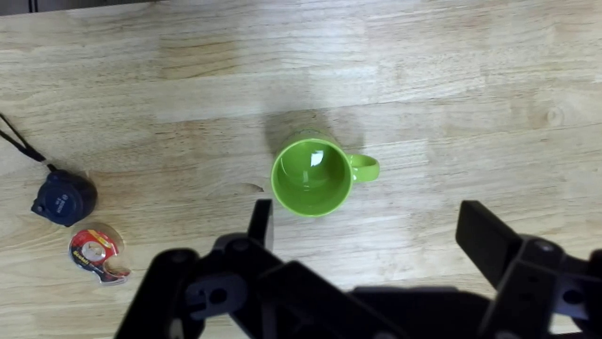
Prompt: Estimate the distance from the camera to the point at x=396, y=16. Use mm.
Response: 405mm.

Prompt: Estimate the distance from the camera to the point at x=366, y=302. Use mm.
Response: 86mm.

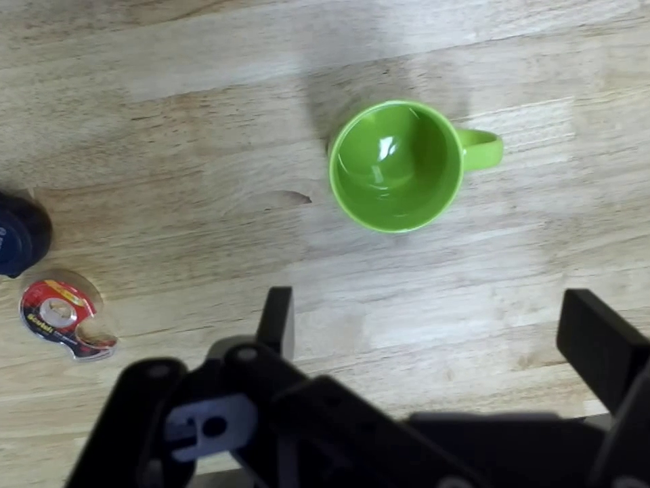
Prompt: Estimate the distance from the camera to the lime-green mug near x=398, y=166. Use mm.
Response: 399mm.

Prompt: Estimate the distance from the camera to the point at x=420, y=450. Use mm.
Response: 76mm.

